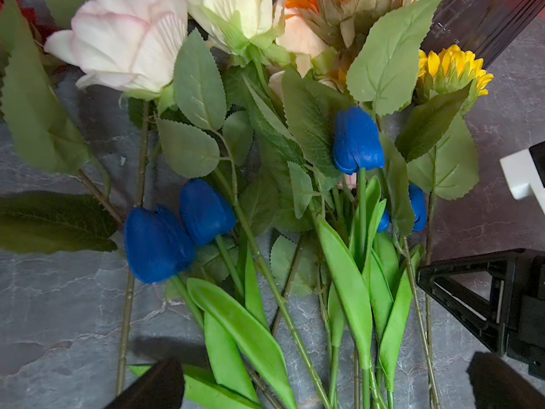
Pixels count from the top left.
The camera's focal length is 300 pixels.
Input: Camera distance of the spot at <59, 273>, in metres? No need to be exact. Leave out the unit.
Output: 0.22
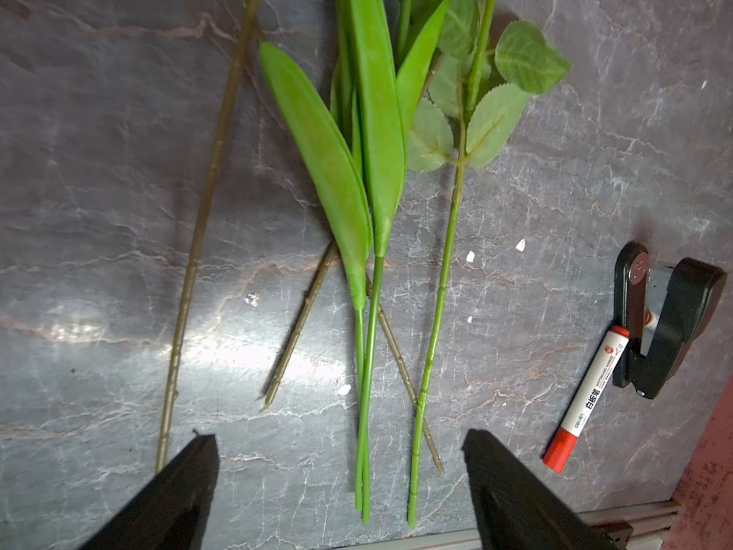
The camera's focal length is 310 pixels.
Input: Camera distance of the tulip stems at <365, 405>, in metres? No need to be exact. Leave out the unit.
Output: 0.18
